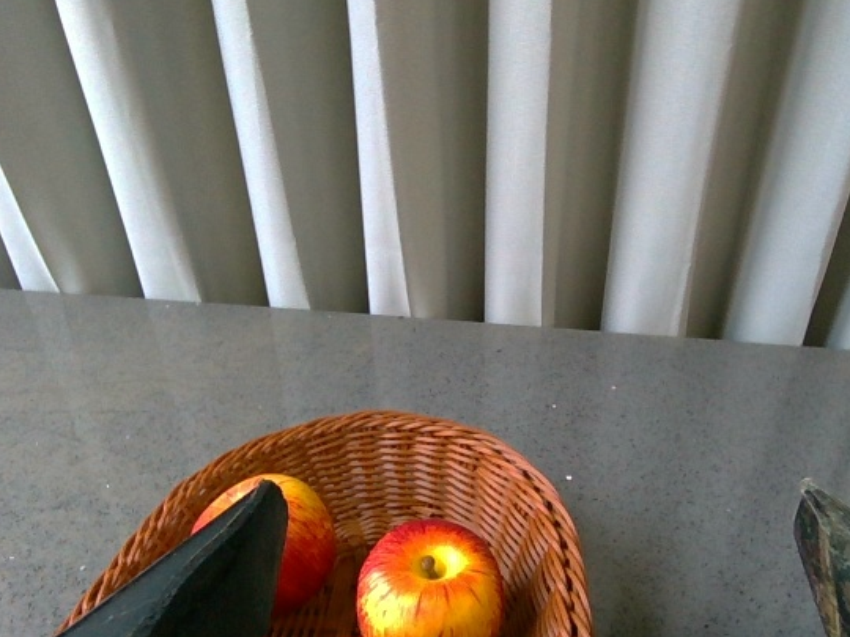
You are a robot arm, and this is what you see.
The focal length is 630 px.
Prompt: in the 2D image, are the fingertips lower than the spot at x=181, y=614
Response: no

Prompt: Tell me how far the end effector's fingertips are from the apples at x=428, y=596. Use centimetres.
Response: around 19.5 cm

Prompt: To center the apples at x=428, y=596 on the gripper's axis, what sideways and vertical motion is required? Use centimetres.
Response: left: 3.0 cm, down: 15.6 cm

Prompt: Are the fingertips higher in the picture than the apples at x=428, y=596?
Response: yes

